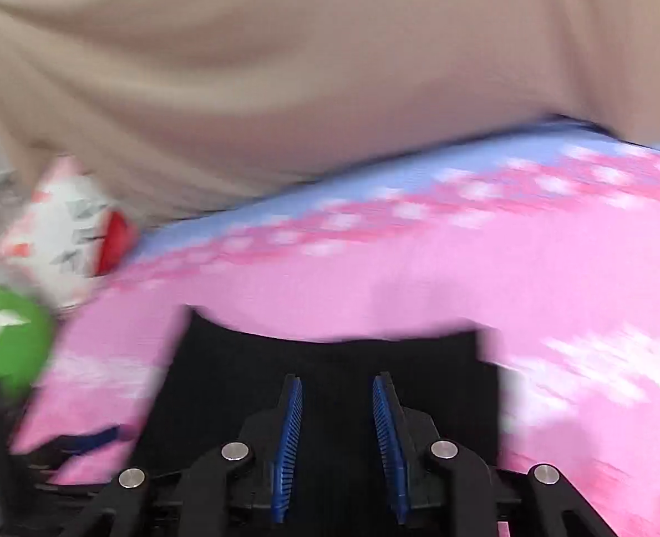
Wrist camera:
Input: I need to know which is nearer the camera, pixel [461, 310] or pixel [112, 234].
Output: That would be pixel [461, 310].
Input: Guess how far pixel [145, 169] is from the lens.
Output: Its depth is about 26.2 in.
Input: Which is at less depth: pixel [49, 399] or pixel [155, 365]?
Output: Pixel [155, 365] is in front.
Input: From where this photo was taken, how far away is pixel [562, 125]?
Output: 16.5 in from the camera.
